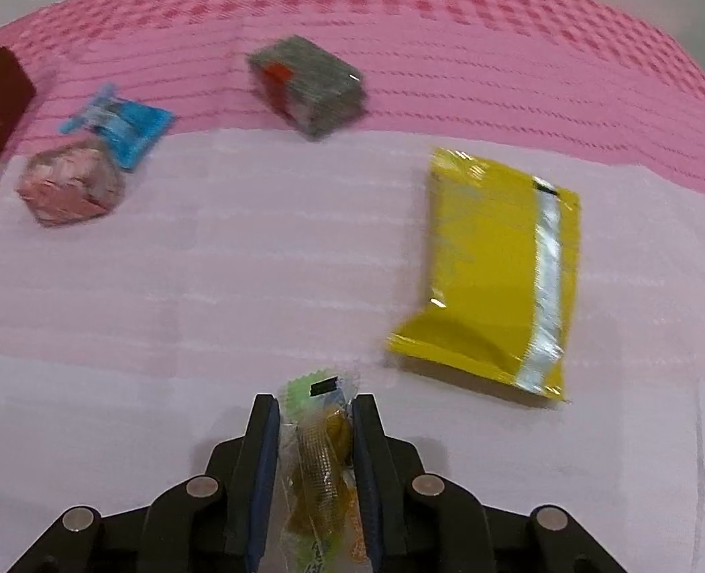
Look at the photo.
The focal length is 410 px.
[INFO] farther from lens, the yellow foil packet at (498, 283) or the grey block at (310, 85): the grey block
[INFO] the blue candy at (122, 122) depth from viewpoint: 17.8 cm
[INFO] distance camera to the surface at (520, 398): 14.3 cm
[INFO] the yellow foil packet at (498, 283) / the small green-and-orange candy packet at (320, 471) distance: 8.8 cm
[INFO] the surface at (305, 310) vs the small green-and-orange candy packet at (320, 471) nearer: the small green-and-orange candy packet at (320, 471)
